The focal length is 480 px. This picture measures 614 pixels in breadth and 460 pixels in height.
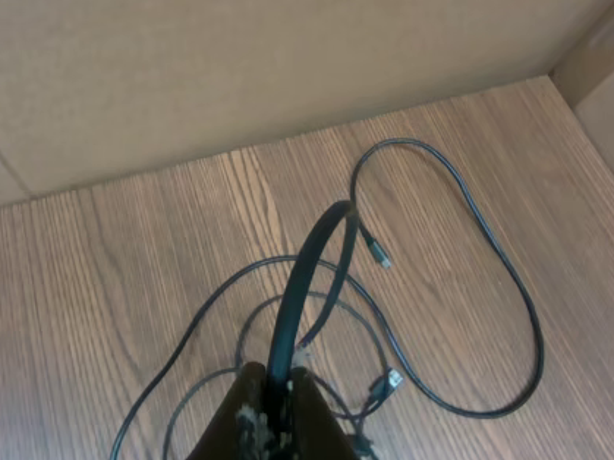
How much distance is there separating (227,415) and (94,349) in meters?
0.389

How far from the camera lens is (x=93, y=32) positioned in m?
0.312

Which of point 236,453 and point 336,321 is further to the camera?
point 336,321

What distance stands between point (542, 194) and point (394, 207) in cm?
17.0

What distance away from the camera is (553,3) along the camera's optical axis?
47.9cm

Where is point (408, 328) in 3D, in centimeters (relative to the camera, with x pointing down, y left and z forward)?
(9.2, -9.4, 45.3)

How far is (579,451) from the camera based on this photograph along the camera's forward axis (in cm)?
43.2

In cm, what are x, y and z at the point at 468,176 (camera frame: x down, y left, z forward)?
(-5.9, -17.5, 52.7)

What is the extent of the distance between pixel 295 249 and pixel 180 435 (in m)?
0.194

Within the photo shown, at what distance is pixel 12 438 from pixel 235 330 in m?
0.200

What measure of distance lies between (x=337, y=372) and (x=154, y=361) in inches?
6.38

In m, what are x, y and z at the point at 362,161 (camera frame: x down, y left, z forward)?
(-0.073, -0.059, 0.513)

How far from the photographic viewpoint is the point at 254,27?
36.4 cm

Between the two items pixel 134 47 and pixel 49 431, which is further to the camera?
pixel 49 431

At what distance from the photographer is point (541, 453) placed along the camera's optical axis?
16.79 inches

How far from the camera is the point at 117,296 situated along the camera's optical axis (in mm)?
429

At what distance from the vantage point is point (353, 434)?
411mm

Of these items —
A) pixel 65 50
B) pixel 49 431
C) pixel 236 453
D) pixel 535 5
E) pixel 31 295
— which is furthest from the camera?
pixel 535 5

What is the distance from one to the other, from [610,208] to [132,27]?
51.5cm

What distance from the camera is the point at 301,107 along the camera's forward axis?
48.5 centimetres

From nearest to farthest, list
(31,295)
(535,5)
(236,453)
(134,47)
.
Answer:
(236,453) < (134,47) < (31,295) < (535,5)

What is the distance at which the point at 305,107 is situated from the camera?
1.603ft

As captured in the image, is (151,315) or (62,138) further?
(151,315)
